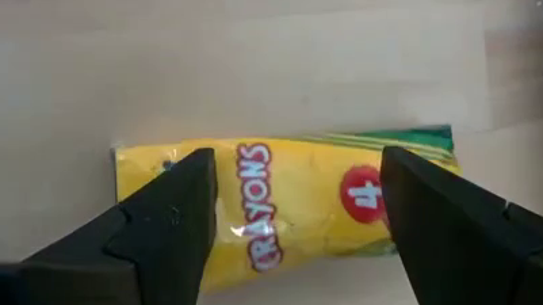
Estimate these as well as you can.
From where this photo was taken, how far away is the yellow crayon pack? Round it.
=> ~11 cm
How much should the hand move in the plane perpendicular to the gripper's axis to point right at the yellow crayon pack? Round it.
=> 0 cm to the left and 1 cm down
